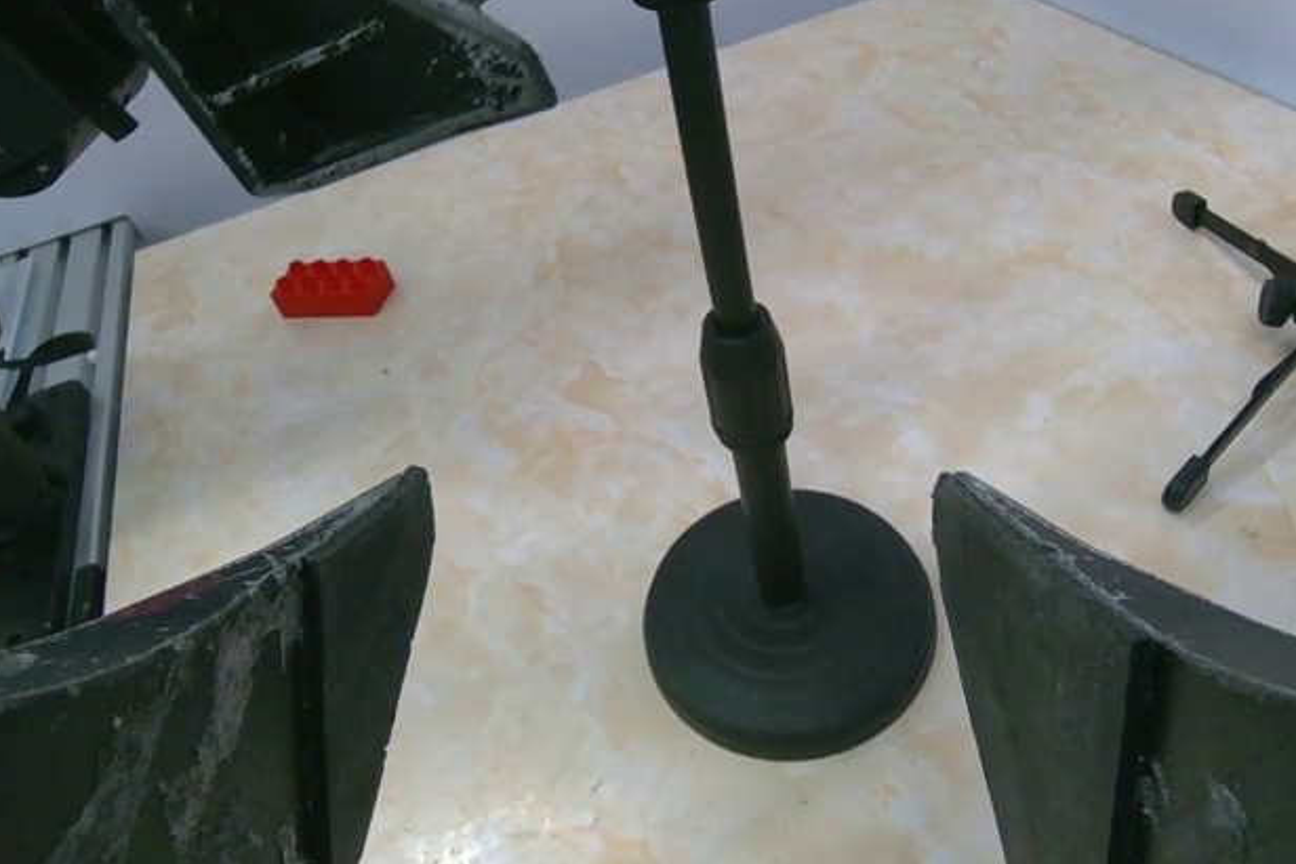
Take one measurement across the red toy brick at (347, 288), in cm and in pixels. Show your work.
Actual size ≈ 7.0 cm
Edges: (274, 288), (392, 288)
Size in the image = 392 − 274 = 118 px
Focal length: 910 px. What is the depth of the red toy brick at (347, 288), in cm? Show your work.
Distance = focal length × actual size ÷ size in the image = 910 × 7.0 ÷ 118 = 54.0 cm
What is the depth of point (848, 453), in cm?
40.7
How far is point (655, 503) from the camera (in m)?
0.403
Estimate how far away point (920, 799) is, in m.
0.294
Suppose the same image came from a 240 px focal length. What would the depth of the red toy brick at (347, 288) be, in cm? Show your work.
Distance = focal length × actual size ÷ size in the image = 240 × 7.0 ÷ 118 = 14.2 cm
